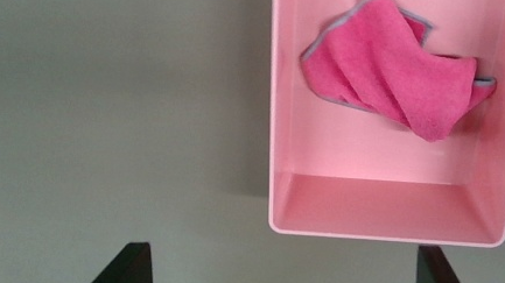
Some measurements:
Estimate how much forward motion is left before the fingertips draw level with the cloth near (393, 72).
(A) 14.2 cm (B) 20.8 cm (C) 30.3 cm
(C)
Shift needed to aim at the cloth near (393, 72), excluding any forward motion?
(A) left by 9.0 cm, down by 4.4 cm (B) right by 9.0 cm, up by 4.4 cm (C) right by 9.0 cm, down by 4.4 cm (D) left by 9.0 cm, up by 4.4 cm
(B)
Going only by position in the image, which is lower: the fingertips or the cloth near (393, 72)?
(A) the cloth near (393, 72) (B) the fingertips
(B)
